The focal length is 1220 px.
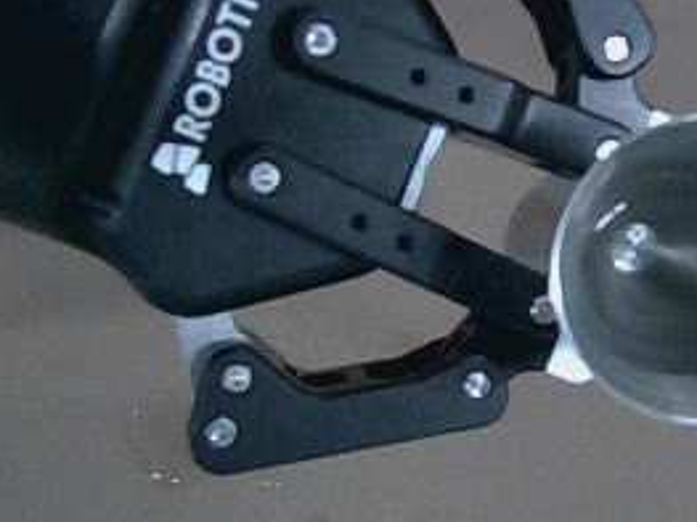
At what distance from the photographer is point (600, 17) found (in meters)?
0.23

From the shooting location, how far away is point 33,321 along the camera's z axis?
18.01 inches

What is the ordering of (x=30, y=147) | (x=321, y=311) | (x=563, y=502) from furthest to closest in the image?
(x=321, y=311)
(x=563, y=502)
(x=30, y=147)

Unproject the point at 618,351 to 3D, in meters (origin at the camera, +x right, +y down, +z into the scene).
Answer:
(0.045, 0.015, 0.201)

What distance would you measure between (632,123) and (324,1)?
62mm

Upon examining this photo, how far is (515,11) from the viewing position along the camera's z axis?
45.2cm

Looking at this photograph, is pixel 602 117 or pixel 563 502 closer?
pixel 602 117

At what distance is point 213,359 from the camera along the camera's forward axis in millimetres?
225

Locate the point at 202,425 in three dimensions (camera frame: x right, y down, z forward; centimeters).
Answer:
(-2.6, 3.0, 22.5)

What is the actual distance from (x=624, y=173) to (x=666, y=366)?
0.03m

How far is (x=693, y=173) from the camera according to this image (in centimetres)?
20.2

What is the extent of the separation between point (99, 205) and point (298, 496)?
23.0cm

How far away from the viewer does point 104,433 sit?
1.458ft

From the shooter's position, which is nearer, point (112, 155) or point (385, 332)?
point (112, 155)

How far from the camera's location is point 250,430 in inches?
8.89

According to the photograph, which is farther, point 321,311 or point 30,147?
point 321,311

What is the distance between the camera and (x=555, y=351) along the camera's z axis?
0.753ft

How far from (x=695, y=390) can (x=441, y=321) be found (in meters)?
0.24

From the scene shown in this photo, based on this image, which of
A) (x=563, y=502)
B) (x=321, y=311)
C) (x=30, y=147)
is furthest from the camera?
(x=321, y=311)

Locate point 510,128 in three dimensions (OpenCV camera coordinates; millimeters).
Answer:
(29, -24, 223)

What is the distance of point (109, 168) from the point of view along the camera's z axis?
21.8 cm

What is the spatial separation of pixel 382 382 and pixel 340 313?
8.18 inches

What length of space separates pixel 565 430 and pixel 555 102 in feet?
0.70
